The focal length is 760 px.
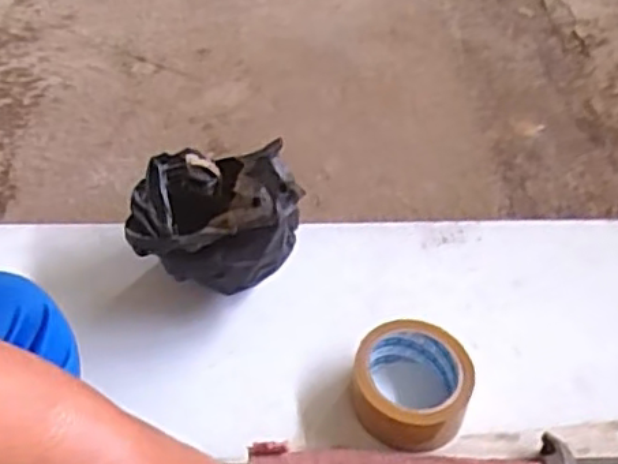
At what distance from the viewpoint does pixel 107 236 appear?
814 millimetres

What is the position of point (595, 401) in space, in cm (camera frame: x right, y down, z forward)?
(24.9, 14.3, 70.3)

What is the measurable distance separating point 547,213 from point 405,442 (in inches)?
13.36

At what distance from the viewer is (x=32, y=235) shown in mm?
810

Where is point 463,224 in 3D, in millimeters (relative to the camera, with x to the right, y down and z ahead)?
(168, -12, 846)

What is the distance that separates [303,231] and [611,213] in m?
0.353

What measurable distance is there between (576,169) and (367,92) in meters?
0.283

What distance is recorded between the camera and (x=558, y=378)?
28.31 inches

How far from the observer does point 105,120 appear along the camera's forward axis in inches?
37.92

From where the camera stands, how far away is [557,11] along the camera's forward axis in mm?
1142

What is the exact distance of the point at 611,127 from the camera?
978mm

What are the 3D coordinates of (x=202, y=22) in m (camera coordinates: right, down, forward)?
(-0.161, -0.318, 1.116)

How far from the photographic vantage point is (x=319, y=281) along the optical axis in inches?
30.53

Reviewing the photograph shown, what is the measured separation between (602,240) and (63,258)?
567 millimetres

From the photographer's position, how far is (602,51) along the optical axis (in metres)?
1.083

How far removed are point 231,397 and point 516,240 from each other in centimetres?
34.9

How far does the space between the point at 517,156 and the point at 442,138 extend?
0.304 feet

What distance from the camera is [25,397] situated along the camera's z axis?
32.0cm
